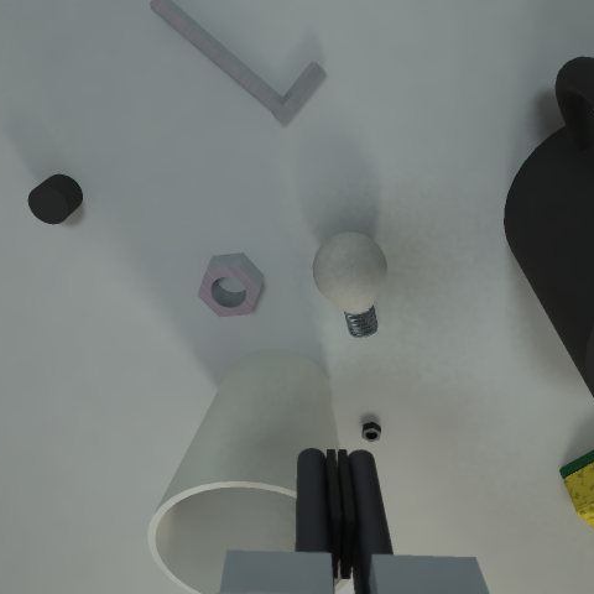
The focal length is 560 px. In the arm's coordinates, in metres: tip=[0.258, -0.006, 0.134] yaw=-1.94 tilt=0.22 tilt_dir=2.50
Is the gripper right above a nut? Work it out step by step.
Nut: pixel (224, 297)
Spot straight below the gripper: (340, 217)
Error right in the picture ≈ -0.052 m
Error up in the picture ≈ -0.042 m
Picture right, in the arm's axes = (cos(yaw), sin(yaw)) = (cos(-1.94), sin(-1.94)) = (-0.361, -0.933)
Picture up, in the arm's axes = (-sin(yaw), cos(yaw)) = (0.933, -0.361)
Move = error right * picture right + error up * picture up = -0.052 * (-0.361, -0.933) + (-0.042) * (0.933, -0.361) = (-0.020, 0.064) m
New position = tip + move = (0.258, -0.006) + (-0.020, 0.064) = (0.238, 0.058) m
Distance to move = sqrt((-0.020)^2 + 0.064^2) = 0.067 m
Lined up (within 0.02 m)? 0.067 >= 0.02, so no
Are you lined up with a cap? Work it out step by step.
Cap: pixel (55, 198)
Spot straight below the gripper: (340, 217)
Error right in the picture ≈ -0.120 m
Error up in the picture ≈ 0.008 m
Picture right, in the arm's axes = (cos(yaw), sin(yaw)) = (cos(-1.94), sin(-1.94)) = (-0.361, -0.933)
Picture up, in the arm's axes = (-sin(yaw), cos(yaw)) = (0.933, -0.361)
Move = error right * picture right + error up * picture up = -0.120 * (-0.361, -0.933) + 0.008 * (0.933, -0.361) = (0.051, 0.109) m
New position = tip + move = (0.258, -0.006) + (0.051, 0.109) = (0.309, 0.103) m
Distance to move = sqrt(0.051^2 + 0.109^2) = 0.120 m
Lined up (within 0.02 m)? 0.120 >= 0.02, so no
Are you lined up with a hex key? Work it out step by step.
Hex key: pixel (238, 68)
Spot straight below the gripper: (340, 217)
Error right in the picture ≈ -0.043 m
Error up in the picture ≈ 0.062 m
Picture right, in the arm's axes = (cos(yaw), sin(yaw)) = (cos(-1.94), sin(-1.94)) = (-0.361, -0.933)
Picture up, in the arm's axes = (-sin(yaw), cos(yaw)) = (0.933, -0.361)
Move = error right * picture right + error up * picture up = -0.043 * (-0.361, -0.933) + 0.062 * (0.933, -0.361) = (0.073, 0.018) m
New position = tip + move = (0.258, -0.006) + (0.073, 0.018) = (0.331, 0.012) m
Distance to move = sqrt(0.073^2 + 0.018^2) = 0.075 m
Lined up (within 0.02 m)? 0.075 >= 0.02, so no
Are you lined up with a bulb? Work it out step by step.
Bulb: pixel (352, 279)
Spot straight below the gripper: (340, 217)
Error right in the picture ≈ 0.006 m
Error up in the picture ≈ -0.013 m
Picture right, in the arm's axes = (cos(yaw), sin(yaw)) = (cos(-1.94), sin(-1.94)) = (-0.361, -0.933)
Picture up, in the arm's axes = (-sin(yaw), cos(yaw)) = (0.933, -0.361)
Move = error right * picture right + error up * picture up = 0.006 * (-0.361, -0.933) + (-0.013) * (0.933, -0.361) = (-0.014, -0.001) m
New position = tip + move = (0.258, -0.006) + (-0.014, -0.001) = (0.244, -0.007) m
Distance to move = sqrt((-0.014)^2 + (-0.001)^2) = 0.014 m
Lined up (within 0.02 m)? 0.014 < 0.02, so yes
